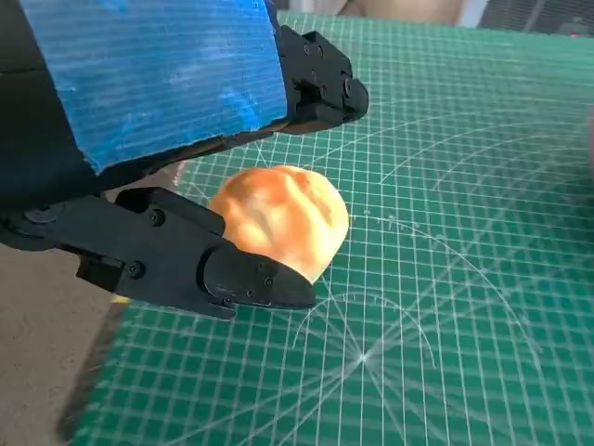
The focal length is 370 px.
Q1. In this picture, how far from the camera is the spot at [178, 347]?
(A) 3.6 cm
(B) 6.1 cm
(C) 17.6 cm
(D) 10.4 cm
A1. (C) 17.6 cm

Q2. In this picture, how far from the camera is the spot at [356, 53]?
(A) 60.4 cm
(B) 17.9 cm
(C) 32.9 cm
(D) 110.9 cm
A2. (C) 32.9 cm

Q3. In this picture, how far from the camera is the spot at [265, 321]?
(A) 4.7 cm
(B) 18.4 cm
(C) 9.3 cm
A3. (B) 18.4 cm

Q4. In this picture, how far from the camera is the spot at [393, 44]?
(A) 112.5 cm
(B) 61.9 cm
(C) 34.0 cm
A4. (C) 34.0 cm

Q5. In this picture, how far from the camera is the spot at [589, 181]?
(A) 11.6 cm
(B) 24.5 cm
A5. (B) 24.5 cm

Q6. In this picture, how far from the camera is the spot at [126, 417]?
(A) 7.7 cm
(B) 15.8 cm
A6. (B) 15.8 cm

